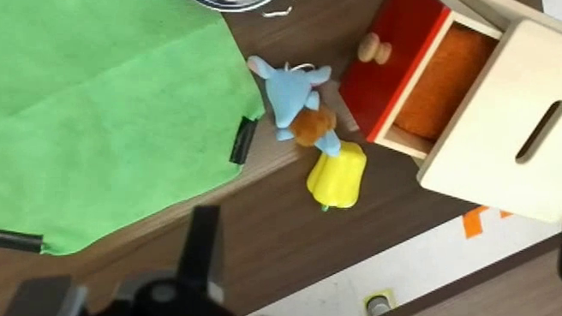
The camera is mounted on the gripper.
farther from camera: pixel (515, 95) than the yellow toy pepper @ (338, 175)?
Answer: nope
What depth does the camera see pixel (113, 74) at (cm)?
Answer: 51.0 centimeters
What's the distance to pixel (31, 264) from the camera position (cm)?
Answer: 59.4 centimeters
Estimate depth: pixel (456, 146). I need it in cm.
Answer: 47.7 centimeters
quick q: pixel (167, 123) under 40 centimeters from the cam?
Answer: nope
